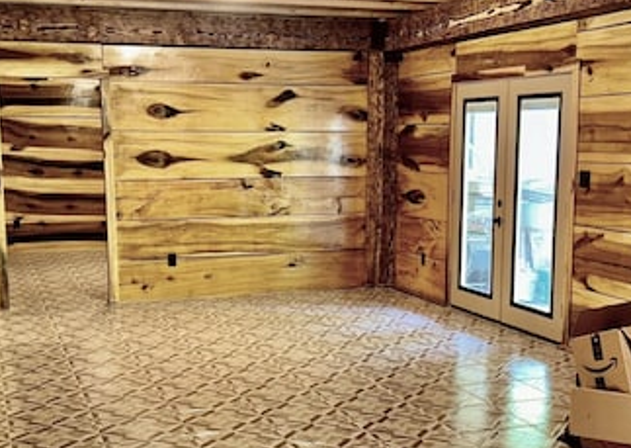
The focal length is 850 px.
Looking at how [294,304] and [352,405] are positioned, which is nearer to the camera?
[352,405]

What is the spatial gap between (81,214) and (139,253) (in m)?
3.34

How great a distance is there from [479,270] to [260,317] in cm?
173

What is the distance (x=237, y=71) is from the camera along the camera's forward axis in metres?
7.21

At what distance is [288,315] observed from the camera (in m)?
6.58

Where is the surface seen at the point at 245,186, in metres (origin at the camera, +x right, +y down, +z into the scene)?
(-0.61, -0.31, 7.35)

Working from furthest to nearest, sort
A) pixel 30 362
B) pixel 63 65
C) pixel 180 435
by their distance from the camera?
pixel 63 65, pixel 30 362, pixel 180 435

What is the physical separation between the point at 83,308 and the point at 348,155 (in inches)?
105

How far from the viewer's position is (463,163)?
22.0 feet

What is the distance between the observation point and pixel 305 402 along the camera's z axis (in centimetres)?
441

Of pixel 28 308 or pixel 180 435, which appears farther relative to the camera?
pixel 28 308

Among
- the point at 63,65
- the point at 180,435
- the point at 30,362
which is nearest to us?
the point at 180,435

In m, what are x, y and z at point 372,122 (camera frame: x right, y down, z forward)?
(0.50, -0.90, 7.66)

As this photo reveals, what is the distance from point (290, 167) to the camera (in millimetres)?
7481

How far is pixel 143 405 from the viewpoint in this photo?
14.3 feet

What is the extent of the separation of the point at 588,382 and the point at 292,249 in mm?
4191

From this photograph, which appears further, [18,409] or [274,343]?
[274,343]

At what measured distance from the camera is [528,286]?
6063 millimetres

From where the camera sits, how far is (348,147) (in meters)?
7.66

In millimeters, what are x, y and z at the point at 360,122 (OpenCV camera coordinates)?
(399, -896, 7653)

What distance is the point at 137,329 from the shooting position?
611 cm

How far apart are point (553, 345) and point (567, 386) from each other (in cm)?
96

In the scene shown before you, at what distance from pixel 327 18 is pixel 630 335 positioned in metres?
4.60
